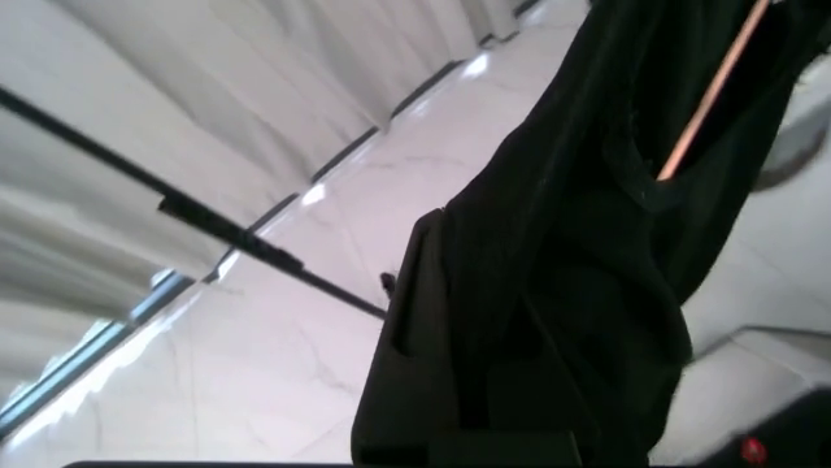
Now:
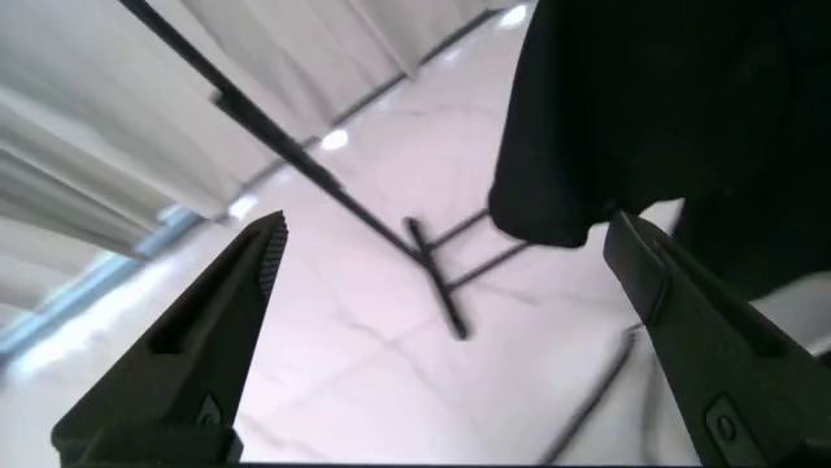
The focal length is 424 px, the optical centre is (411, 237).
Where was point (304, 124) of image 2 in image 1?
[283, 183]
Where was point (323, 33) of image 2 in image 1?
[293, 98]
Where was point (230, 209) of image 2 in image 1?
[218, 270]
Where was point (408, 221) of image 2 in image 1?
[382, 278]
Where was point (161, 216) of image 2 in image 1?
[153, 281]
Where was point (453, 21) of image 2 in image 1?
[419, 74]
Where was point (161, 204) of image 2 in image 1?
[151, 270]
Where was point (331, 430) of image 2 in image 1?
out of view
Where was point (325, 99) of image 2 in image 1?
[302, 157]
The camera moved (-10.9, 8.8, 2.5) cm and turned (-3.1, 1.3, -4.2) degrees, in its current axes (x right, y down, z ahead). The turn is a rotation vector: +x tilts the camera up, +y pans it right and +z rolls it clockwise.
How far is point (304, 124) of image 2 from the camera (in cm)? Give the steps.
In image 1: (283, 183)
Lens distortion: small
With the camera's turn undone = (283, 183) rotated by (3.1, -1.3, 4.2) degrees = (276, 149)
Shift in x = 276 - 304 = -28 px
Pixels from centre = 276 - 411 = -135 px
Depth = (focal length * move right - pixels from centre * move ahead) / shift = (424 * (-10.9) - (-135) * 2.5) / (-28) = (-4621.6 - (-337.5)) / (-28) = -4284.1 / (-28) = 153.0 cm
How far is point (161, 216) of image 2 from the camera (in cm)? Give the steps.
In image 1: (153, 281)
Lens distortion: small
With the camera's turn undone = (153, 281) rotated by (3.1, -1.3, 4.2) degrees = (139, 239)
Shift in y = 239 - 216 = 23 px
Pixels from centre = 239 - 237 = 2 px
Depth = (focal length * move down - pixels from centre * move ahead) / shift = (424 * 8.8 - 2 * 2.5) / 23 = (3731.2 - 5) / 23 = 3726.2 / 23 = 162.0 cm
